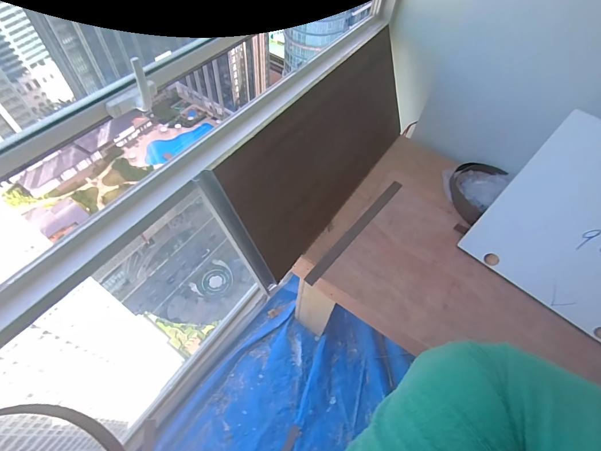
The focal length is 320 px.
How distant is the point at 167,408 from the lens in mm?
1170

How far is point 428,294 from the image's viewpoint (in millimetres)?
813

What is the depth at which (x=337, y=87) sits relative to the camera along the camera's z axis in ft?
2.678

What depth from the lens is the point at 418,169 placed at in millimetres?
1069

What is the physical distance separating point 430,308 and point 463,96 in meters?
0.720

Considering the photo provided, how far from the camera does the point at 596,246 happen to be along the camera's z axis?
2.377 ft

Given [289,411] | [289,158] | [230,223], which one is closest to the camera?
[230,223]

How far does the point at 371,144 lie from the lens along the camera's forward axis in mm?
1021

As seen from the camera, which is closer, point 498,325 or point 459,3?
point 498,325

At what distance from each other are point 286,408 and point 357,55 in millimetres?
1210

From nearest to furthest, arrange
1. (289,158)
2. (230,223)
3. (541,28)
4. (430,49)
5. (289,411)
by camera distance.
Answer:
(230,223) → (289,158) → (541,28) → (430,49) → (289,411)

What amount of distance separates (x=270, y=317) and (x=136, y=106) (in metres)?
1.006

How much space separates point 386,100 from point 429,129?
0.281m

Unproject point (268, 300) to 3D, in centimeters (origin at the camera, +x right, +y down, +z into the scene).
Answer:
(-13.8, 32.5, 140.7)

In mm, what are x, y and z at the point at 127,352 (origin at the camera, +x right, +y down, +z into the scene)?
(-777, 571, 1458)

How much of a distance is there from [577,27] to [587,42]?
0.169ft

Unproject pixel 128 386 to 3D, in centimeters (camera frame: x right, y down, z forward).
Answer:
(-73.8, 69.2, 139.4)

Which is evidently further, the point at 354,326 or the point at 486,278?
the point at 354,326

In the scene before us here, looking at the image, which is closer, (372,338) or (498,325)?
(498,325)

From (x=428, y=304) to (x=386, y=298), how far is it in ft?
0.339

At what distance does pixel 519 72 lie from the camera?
2.964ft

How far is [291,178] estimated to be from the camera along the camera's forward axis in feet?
2.547

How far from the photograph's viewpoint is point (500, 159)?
106.0cm
